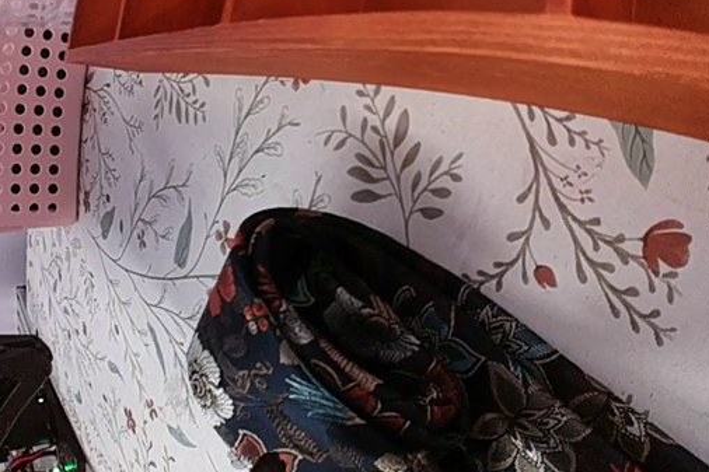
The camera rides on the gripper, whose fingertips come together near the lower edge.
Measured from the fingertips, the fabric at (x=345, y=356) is 2.6 cm away.
